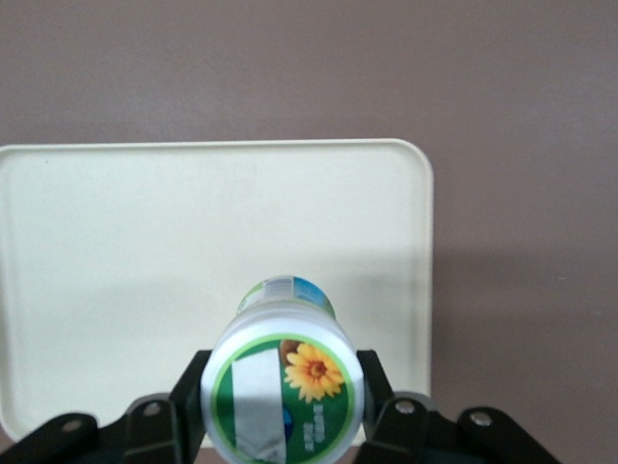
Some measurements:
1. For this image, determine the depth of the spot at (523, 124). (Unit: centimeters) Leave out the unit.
34.0
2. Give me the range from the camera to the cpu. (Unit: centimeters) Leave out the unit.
not in the image
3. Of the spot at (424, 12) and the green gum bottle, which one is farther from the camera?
spot at (424, 12)
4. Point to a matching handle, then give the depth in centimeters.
not in view
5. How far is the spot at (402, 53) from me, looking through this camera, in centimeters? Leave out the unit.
33.5
